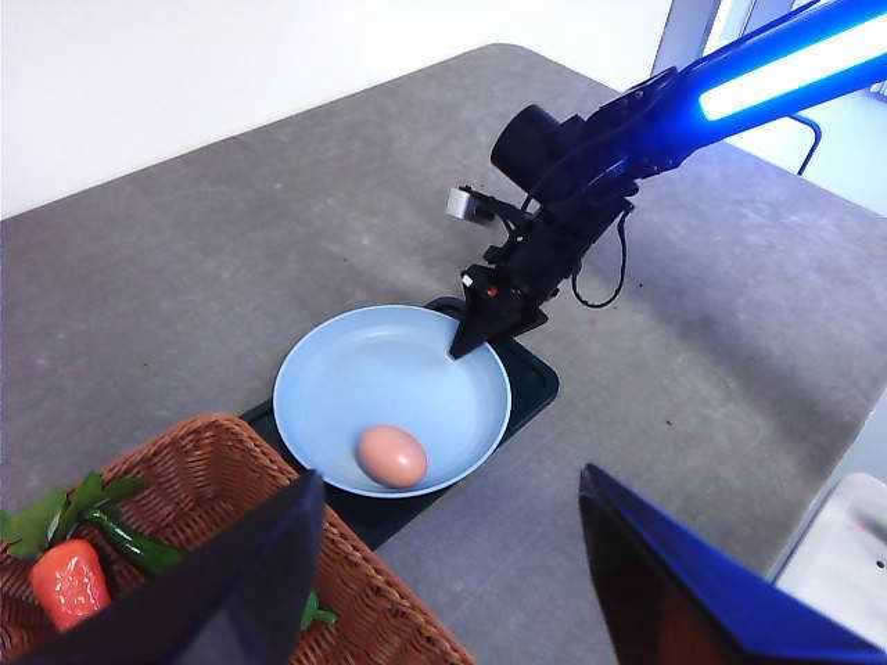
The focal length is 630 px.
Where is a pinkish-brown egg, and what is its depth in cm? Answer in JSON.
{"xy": [391, 455], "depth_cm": 49.3}
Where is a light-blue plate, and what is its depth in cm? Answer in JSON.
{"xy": [376, 376], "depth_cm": 58.9}
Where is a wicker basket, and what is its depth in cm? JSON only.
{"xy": [182, 473], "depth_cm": 46.6}
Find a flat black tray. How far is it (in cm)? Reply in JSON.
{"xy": [534, 381], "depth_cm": 60.3}
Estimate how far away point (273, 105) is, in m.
0.889
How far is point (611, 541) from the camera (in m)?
0.104
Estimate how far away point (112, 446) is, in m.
0.519
